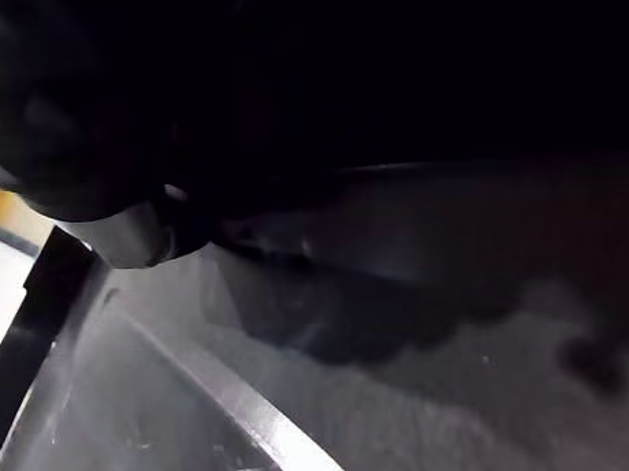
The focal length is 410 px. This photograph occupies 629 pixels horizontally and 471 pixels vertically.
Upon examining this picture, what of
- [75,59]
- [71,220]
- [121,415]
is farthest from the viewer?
[121,415]

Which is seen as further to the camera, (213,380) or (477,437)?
(213,380)

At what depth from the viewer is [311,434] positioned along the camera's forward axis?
0.062 meters

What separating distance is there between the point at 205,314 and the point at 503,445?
0.210 ft

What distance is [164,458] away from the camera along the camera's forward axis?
83 mm

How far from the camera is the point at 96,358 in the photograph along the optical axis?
12.1 cm

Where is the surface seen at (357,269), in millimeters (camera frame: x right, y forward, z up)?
(7, 66, -5)

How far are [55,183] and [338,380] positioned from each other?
50 millimetres

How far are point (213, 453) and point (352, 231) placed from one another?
0.151 ft

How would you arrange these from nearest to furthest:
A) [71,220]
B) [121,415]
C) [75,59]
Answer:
[75,59]
[71,220]
[121,415]

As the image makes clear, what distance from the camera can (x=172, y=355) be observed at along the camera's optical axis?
0.093 meters

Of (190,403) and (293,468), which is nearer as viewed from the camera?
(293,468)

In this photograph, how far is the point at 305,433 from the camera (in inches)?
2.45

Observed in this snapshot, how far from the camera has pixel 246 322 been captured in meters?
0.081

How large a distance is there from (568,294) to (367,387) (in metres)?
0.028

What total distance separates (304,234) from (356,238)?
0.012 m

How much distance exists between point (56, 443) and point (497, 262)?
0.436 ft

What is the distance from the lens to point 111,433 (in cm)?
10.1

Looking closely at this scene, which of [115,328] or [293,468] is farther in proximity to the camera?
[115,328]

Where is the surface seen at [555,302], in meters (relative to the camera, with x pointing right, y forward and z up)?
(0.027, 0.048, -0.007)

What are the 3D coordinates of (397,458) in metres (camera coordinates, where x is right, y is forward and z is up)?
(0.010, 0.052, -0.027)

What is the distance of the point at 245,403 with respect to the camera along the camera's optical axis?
73 mm

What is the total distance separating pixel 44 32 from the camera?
4.2 centimetres
